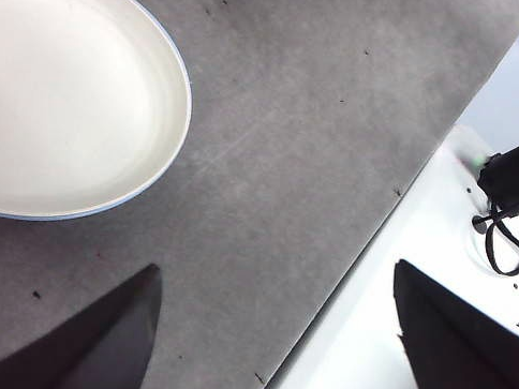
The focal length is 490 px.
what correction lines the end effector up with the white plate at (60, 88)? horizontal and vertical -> 147mm left, then 1mm up.
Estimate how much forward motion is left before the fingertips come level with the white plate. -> About 217mm.
